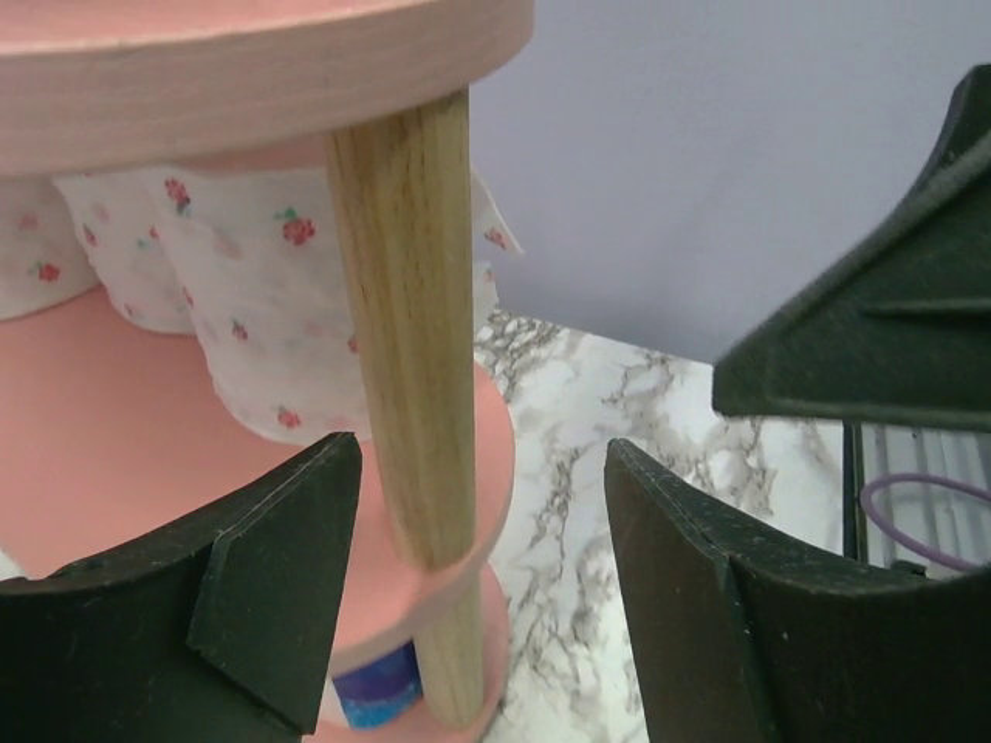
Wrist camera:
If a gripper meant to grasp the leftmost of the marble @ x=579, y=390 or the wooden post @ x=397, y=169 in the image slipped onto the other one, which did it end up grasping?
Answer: the marble
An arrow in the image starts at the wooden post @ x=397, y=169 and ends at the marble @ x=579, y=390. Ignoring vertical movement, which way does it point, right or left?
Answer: right
